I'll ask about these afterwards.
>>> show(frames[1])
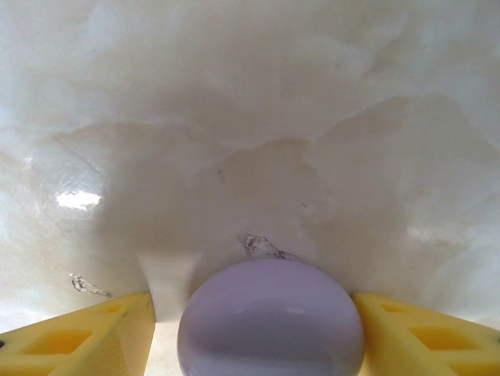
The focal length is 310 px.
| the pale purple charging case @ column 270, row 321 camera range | 72 mm |
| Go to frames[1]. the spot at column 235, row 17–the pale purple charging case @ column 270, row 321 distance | 66 mm |
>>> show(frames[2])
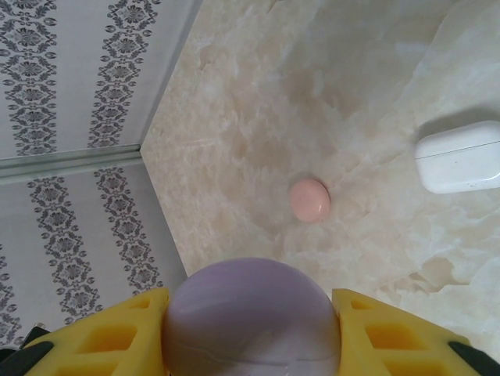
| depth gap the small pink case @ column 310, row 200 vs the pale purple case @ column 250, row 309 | 252 mm |
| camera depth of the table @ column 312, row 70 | 309 mm |
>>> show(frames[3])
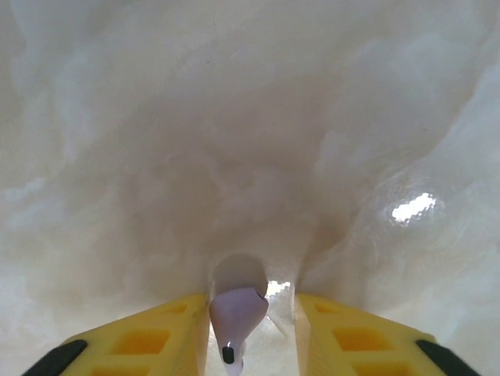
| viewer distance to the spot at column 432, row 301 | 89 mm |
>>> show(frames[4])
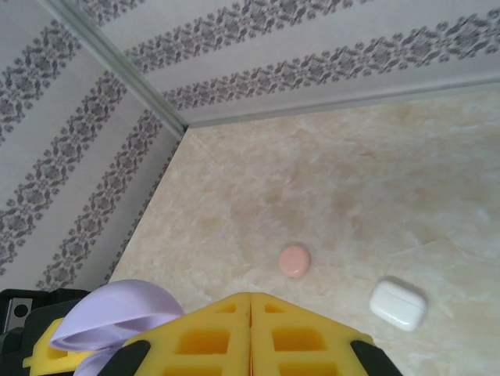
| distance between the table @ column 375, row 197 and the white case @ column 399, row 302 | 163 mm |
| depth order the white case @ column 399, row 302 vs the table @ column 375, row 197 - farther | The table |
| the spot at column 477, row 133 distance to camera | 437 mm |
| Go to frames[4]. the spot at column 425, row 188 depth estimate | 434 mm |
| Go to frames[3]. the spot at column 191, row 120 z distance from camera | 76 mm |
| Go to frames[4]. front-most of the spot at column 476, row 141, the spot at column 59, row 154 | The spot at column 476, row 141 |
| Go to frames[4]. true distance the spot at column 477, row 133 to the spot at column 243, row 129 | 453 mm |
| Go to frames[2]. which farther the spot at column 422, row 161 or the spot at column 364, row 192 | The spot at column 364, row 192 |
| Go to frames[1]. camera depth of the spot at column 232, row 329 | 72 mm |
